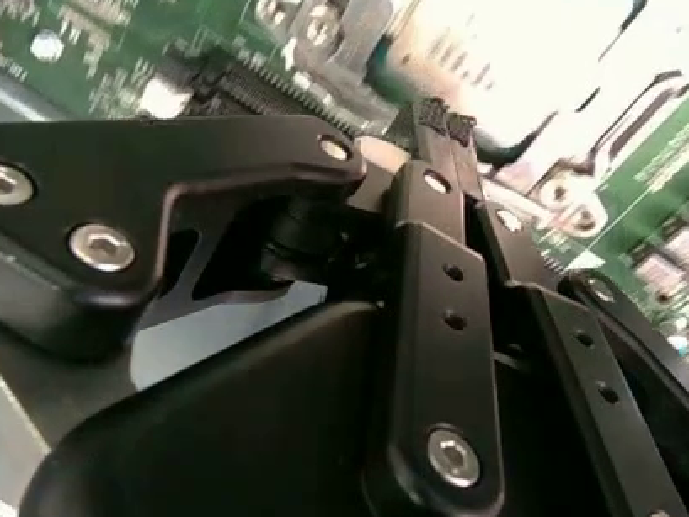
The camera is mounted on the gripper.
**depth of the cpu seen at <533, 9>
I need it in cm. Reply in plain English.**
Along the camera's viewing axis, the cpu seen at <533, 9> is 14.2 cm out.

**Depth-wise, the surface at <53, 351> or the surface at <290, 128>: which comes first? Reply in plain English.**
Between the surface at <53, 351> and the surface at <290, 128>, the one closer to the camera is the surface at <53, 351>.

**From this vantage point, how far off is the surface at <224, 475> in cm? Reply in plain English.**
The surface at <224, 475> appears at a camera distance of 6.3 cm.

**Which is the more distant of the surface at <489, 246> and the surface at <671, 159>? Reply in plain English.**
Depth comparison of the surface at <489, 246> and the surface at <671, 159>: the farther is the surface at <671, 159>.

**What is the distance between the camera and the surface at <110, 179> in cm? Reply in plain English.**
The depth of the surface at <110, 179> is 8.6 cm.

**How much distance separates the camera from the surface at <37, 275> in cm? Reply in plain English.**
The camera is separated from the surface at <37, 275> by 7.0 cm.

